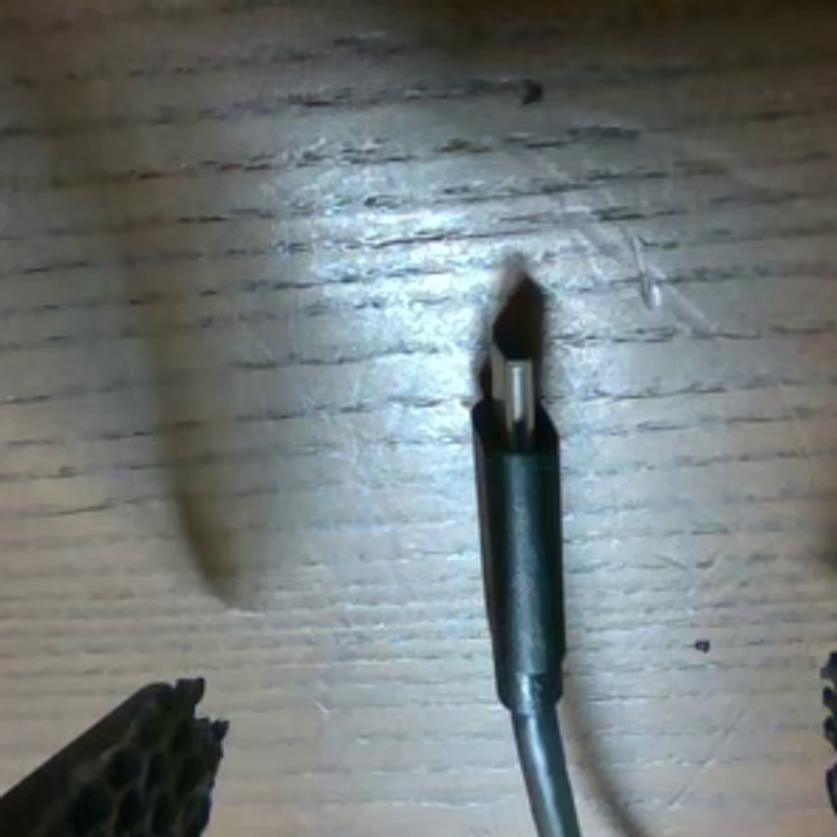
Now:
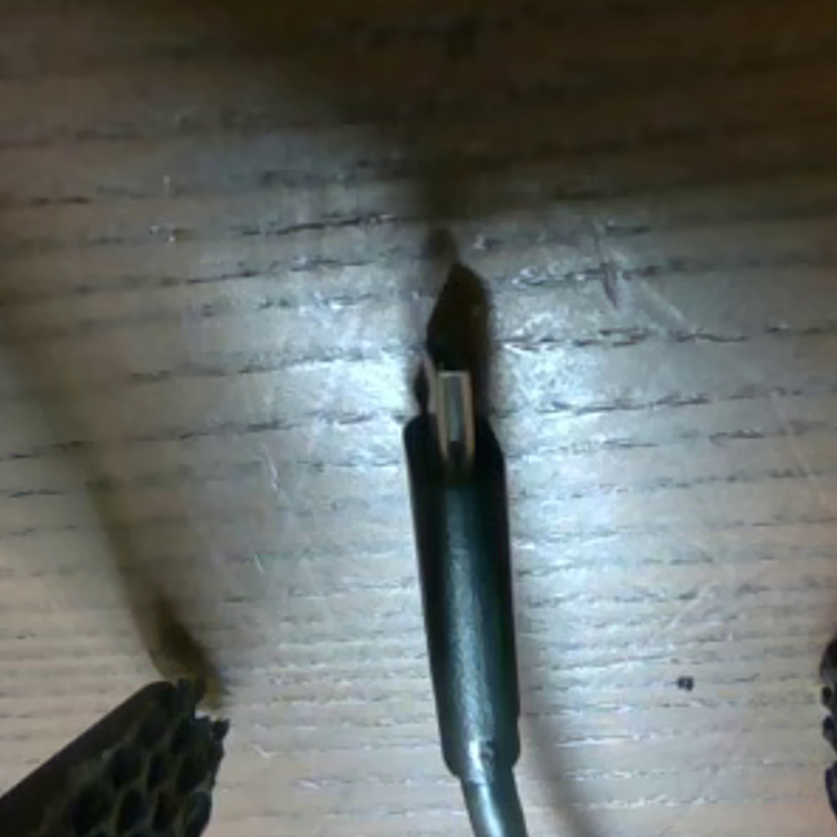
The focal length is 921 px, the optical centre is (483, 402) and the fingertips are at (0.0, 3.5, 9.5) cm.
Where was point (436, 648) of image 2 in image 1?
[496, 596]
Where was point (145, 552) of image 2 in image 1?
[239, 520]
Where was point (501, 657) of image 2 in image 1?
[552, 602]
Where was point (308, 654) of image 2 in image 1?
[371, 615]
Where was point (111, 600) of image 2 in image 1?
[204, 563]
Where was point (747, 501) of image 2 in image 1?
[757, 478]
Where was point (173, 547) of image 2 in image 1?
[264, 515]
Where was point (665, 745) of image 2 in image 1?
[683, 705]
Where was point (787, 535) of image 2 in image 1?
[792, 509]
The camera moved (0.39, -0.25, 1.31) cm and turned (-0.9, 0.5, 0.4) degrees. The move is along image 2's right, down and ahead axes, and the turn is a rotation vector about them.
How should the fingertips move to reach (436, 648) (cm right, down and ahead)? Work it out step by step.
Same point in image 1: (496, 596)
Lens distortion: small
With the camera's turn undone = (496, 596) rotated by (0.9, -0.5, -0.4) degrees = (489, 581)
Shift in y = 581 − 648 = -67 px
Pixels from centre = 581 − 402 = 179 px
Depth = (focal length × move down − pixels from centre × move ahead) ÷ shift = (921 × (-0.25) − 179 × 1.31) ÷ (-67) = (-230.25 − 234.49) ÷ (-67) = -464.74 ÷ (-67) = 6.9 cm
Right of the camera = (x − centre x) × depth ÷ focal length = (436 − 483) × 6.9 ÷ 921 = -0.4 cm
Down from the camera = (y − centre y) × depth ÷ focal length = (648 − 402) × 6.9 ÷ 921 = 1.8 cm
From the fingertips = (right, down, depth) − fingertips = (-0.4, 1.8, 6.9) − (0.0, 3.5, 9.5) = (-0.4, -1.7, -2.6) cm
Between the fingers? no
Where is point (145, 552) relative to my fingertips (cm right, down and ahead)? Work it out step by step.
Same point in image 1: (239, 520)
Lens distortion: small
With the camera's turn undone = (239, 520) rotated by (0.9, -0.5, -0.4) degrees = (232, 507)
Shift in x = 232 − 145 = 87 px
Pixels from centre = 232 − 483 = -251 px
Depth = (focal length × move right − pixels from centre × move ahead) ÷ shift = (921 × 0.39 − (-251) × 1.31) ÷ 87 = (359.19 − (-328.81)) ÷ 87 = 688 ÷ 87 = 7.9 cm
Right of the camera = (x − centre x) × depth ÷ focal length = (145 − 483) × 7.9 ÷ 921 = -2.9 cm
Down from the camera = (y − centre y) × depth ÷ focal length = (552 − 402) × 7.9 ÷ 921 = 1.3 cm
From the fingertips = (right, down, depth) − fingertips = (-2.9, 1.3, 7.9) − (0.0, 3.5, 9.5) = (-2.9, -2.2, -1.6) cm
Between the fingers? no
